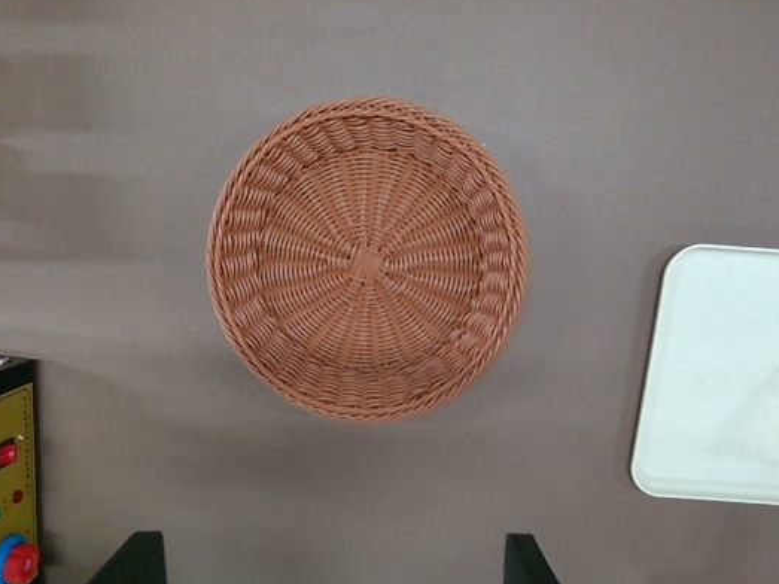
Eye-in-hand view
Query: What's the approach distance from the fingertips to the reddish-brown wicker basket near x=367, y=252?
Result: Roughly 0.422 metres
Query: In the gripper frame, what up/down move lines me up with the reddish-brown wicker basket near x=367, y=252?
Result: 0.085 metres up
